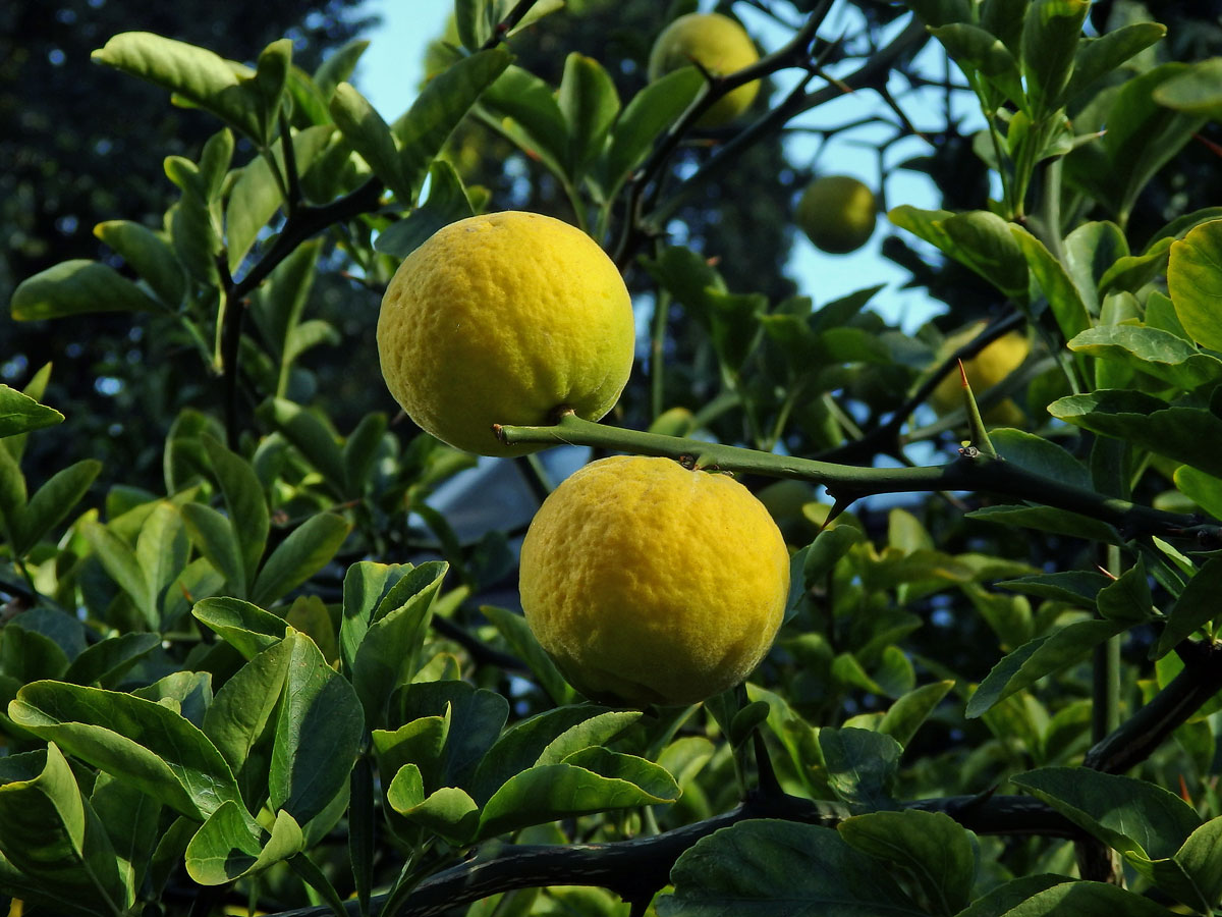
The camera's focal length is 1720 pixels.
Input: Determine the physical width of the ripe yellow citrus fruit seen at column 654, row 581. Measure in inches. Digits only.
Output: 1.8
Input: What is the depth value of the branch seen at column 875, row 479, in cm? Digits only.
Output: 27.2
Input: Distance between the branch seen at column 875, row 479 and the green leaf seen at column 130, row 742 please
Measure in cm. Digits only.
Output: 12.3
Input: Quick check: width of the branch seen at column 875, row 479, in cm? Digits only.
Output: 0.4
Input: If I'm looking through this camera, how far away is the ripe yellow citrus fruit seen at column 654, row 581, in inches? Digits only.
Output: 11.2
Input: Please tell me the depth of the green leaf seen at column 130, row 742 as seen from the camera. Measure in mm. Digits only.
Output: 268
